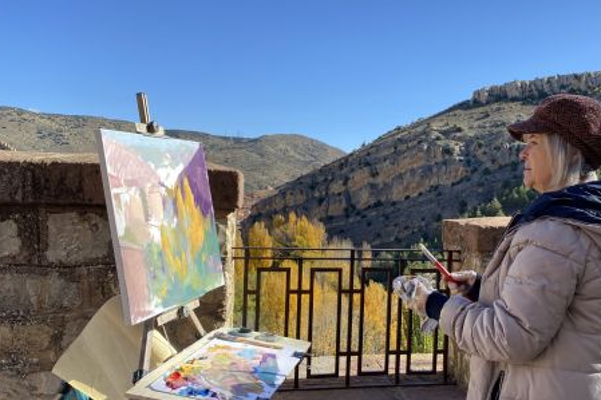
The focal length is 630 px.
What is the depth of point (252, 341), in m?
2.86
